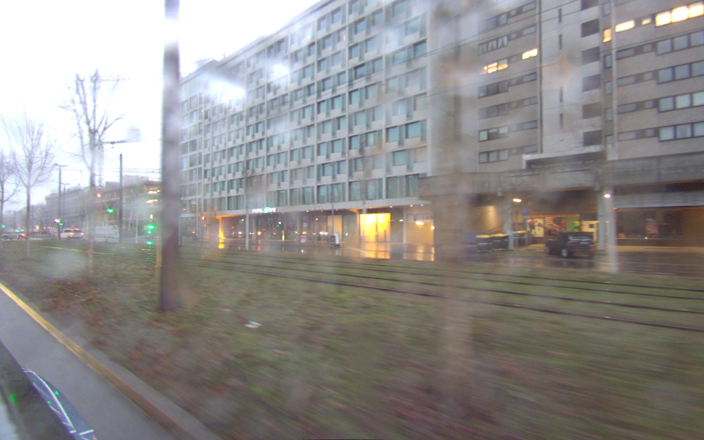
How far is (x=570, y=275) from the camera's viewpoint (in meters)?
11.1

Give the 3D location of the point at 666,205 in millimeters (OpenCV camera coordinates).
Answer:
(23020, -924, 26305)

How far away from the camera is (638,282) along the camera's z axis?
30.9 ft

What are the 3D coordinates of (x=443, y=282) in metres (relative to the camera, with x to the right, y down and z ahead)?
(2.49, 1.59, 9.43)

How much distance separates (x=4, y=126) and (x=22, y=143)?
3.18 feet

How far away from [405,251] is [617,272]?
104 feet

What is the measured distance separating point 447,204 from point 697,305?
3434cm

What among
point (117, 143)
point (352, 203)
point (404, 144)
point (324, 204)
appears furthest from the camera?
point (324, 204)

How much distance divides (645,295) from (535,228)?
3230cm

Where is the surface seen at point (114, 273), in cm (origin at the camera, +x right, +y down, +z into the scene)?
(-773, 177, 1217)

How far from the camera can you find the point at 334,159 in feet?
157

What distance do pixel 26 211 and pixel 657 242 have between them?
42746mm

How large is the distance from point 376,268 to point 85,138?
943 cm

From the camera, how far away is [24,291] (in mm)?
8374

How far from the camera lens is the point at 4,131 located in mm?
15407

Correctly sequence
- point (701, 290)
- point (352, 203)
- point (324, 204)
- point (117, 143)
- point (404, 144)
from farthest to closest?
point (324, 204)
point (352, 203)
point (404, 144)
point (117, 143)
point (701, 290)

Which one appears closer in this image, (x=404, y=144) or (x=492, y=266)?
(x=492, y=266)

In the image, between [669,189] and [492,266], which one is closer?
[492,266]

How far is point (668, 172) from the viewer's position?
81.8ft

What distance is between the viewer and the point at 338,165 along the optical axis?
47661 mm

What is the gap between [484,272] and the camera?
11.8 metres

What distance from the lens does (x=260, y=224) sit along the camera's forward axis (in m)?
76.9

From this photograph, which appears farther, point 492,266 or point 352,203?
point 352,203
